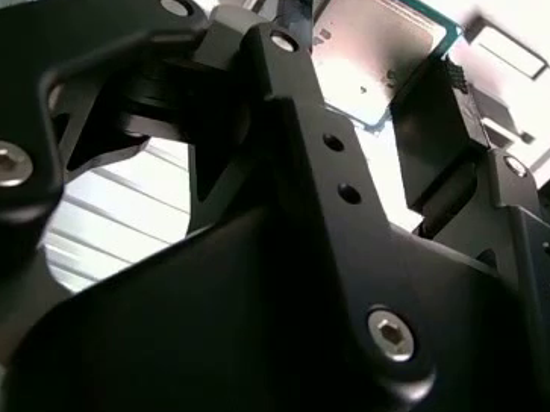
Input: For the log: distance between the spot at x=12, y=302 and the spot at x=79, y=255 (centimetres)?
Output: 47.7 centimetres
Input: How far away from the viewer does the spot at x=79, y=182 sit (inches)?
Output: 18.6 inches
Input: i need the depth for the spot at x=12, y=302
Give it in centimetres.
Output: 6.9 centimetres
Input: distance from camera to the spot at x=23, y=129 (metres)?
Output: 0.073 metres
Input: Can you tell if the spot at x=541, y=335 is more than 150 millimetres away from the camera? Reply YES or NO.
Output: NO
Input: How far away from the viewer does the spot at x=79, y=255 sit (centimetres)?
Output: 52.6 centimetres
